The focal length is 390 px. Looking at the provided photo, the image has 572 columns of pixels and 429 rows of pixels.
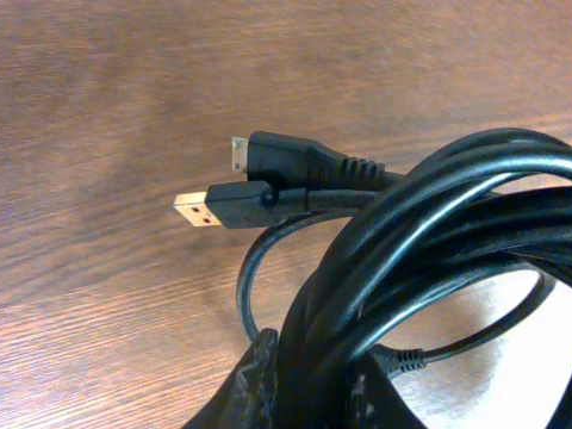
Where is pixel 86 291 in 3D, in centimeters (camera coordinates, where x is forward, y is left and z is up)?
(20.0, 9.9, -3.8)

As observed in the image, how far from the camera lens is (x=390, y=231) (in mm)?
80

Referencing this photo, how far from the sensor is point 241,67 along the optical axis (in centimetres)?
21.8

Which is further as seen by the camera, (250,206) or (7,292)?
(7,292)

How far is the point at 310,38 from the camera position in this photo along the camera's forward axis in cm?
22.6

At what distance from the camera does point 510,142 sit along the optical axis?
7.7 cm

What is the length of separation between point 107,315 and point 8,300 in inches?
1.73

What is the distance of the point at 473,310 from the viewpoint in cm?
24.2

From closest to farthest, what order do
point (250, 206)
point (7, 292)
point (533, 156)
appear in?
point (533, 156), point (250, 206), point (7, 292)

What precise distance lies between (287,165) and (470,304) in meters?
0.179

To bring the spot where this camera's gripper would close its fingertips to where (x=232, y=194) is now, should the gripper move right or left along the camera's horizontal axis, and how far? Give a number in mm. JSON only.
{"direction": "left", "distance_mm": 25}

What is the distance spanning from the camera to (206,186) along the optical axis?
8.38 inches

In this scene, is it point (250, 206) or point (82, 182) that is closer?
point (250, 206)

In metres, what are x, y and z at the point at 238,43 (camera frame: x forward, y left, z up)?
(0.218, 0.026, 0.095)

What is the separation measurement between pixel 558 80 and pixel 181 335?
0.301 metres

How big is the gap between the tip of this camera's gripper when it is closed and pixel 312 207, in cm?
4.8

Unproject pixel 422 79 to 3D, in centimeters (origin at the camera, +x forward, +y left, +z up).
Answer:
(23.9, -8.7, 8.6)

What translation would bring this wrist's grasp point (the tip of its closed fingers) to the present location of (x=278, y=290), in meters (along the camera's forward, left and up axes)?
(0.124, 0.011, -0.009)

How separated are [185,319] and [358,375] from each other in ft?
0.508

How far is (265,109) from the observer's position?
21.9 centimetres

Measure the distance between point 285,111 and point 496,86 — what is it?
14.8 centimetres

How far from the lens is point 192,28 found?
0.213 meters

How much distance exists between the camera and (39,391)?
0.196 meters

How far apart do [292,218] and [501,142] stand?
76 millimetres

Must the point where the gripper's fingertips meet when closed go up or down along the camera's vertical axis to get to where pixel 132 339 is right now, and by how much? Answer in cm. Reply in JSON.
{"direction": "down", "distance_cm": 3.0}

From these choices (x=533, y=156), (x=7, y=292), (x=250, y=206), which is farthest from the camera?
(x=7, y=292)

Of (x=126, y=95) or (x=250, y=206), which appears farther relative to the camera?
(x=126, y=95)
